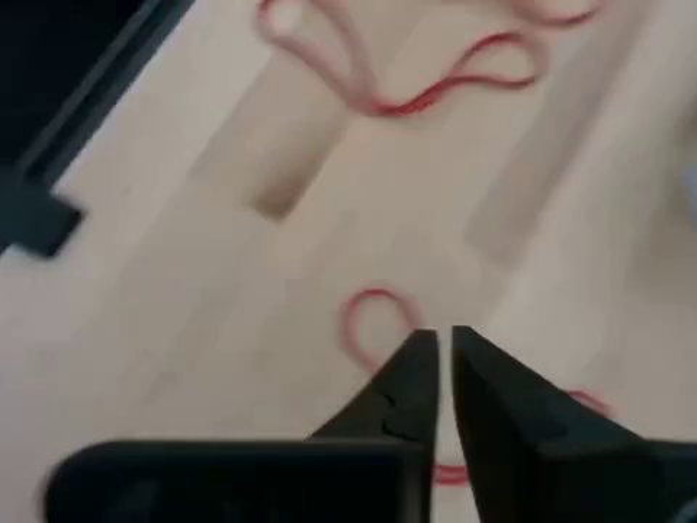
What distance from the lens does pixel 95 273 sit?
0.659 feet

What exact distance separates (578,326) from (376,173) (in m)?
0.105

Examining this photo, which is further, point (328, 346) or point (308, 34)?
point (308, 34)

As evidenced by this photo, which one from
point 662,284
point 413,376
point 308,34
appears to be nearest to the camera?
point 413,376

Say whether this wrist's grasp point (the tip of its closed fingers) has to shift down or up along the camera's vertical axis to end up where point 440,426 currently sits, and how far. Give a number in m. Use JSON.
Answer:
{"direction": "down", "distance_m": 0.046}

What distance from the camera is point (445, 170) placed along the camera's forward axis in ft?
0.652

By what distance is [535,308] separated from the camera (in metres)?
0.187

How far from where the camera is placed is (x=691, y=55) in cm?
20.0

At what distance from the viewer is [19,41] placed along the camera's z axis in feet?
0.720

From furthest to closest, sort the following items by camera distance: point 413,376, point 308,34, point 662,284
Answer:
1. point 308,34
2. point 662,284
3. point 413,376

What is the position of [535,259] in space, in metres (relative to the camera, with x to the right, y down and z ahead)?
(0.078, -0.001, 0.190)

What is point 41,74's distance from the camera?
8.52 inches

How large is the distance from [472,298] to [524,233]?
0.036 metres

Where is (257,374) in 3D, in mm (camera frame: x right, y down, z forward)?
(-35, 44, 190)

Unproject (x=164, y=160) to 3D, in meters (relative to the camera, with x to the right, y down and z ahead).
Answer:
(-0.077, -0.043, 0.207)

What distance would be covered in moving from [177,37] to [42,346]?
0.464 feet

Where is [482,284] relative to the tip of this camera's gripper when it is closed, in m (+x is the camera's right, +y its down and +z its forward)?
(0.034, -0.010, 0.083)

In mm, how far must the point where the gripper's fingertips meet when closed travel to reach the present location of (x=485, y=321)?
87

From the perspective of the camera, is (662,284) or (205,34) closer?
(662,284)

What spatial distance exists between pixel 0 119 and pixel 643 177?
0.908 feet

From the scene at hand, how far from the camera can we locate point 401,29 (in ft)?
0.690

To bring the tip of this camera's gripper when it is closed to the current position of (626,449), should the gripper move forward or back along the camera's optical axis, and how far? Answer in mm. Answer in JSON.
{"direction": "back", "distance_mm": 73}

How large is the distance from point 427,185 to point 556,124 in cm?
6.4

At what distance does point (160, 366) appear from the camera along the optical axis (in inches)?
7.61

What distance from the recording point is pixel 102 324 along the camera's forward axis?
0.197 metres

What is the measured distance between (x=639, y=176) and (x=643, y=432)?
0.107 m
